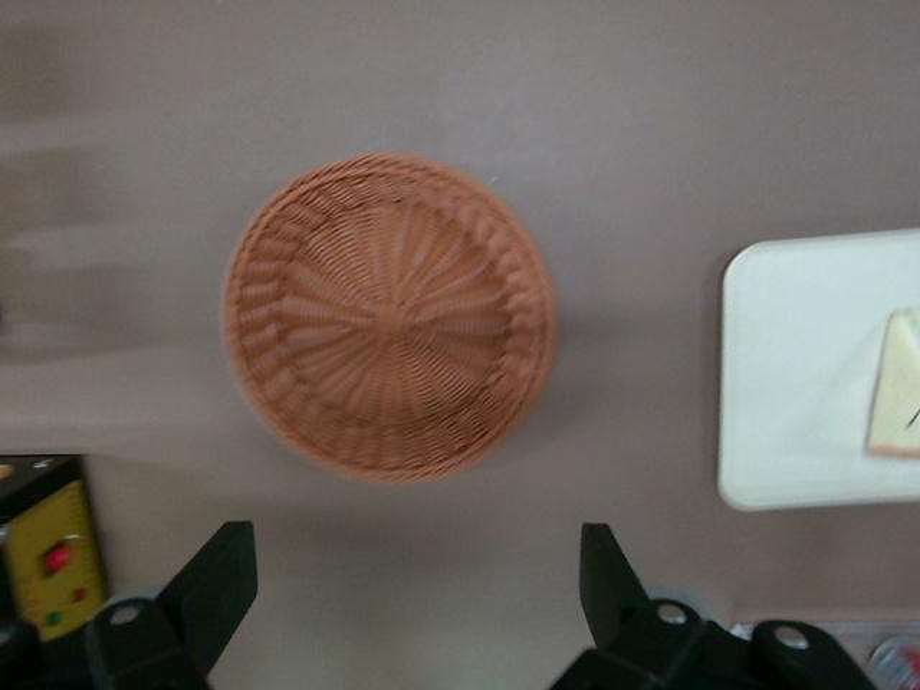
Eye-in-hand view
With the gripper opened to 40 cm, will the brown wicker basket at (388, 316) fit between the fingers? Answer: yes
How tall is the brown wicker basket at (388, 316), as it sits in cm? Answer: 6.0 cm
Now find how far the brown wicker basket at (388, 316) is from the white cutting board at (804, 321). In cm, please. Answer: 39.5 cm
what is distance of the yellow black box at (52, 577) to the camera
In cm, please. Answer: 54.3 cm
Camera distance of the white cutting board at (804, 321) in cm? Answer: 52.7 cm
